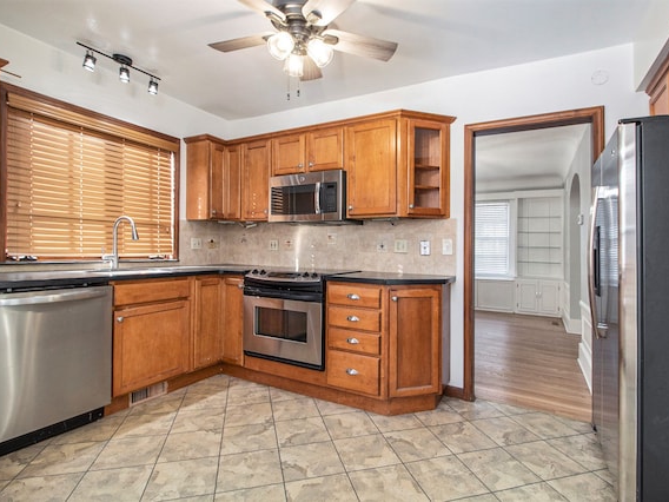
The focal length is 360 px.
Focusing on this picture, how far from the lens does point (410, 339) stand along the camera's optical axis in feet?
8.37

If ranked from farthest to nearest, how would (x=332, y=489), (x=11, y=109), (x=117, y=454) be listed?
(x=11, y=109) > (x=117, y=454) > (x=332, y=489)

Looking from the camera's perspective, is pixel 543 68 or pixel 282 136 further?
pixel 282 136

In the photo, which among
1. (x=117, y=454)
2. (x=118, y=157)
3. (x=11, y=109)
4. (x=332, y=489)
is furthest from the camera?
(x=118, y=157)

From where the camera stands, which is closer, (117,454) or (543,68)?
(117,454)

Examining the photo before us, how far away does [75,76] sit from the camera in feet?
9.16

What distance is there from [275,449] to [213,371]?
4.85 feet

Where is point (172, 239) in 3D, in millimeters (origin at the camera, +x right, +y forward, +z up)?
(-1561, 3582, 108)

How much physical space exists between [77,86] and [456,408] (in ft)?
12.1

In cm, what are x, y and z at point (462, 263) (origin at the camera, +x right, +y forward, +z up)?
(102, 287, -10)

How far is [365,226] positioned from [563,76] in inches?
73.6

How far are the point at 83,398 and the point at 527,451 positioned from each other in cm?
266

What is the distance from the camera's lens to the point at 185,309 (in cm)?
299

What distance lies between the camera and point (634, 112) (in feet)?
7.76

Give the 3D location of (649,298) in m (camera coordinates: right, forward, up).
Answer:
(1.22, 1.38, -0.19)

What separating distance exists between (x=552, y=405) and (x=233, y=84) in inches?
142

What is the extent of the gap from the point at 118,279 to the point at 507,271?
6.26m

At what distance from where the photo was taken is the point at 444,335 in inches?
107

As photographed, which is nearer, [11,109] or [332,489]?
[332,489]

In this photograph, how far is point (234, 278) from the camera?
322 cm

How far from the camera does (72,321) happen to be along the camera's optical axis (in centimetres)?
225

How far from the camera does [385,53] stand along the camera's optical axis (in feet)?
6.69

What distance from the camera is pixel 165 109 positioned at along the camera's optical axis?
11.4 ft
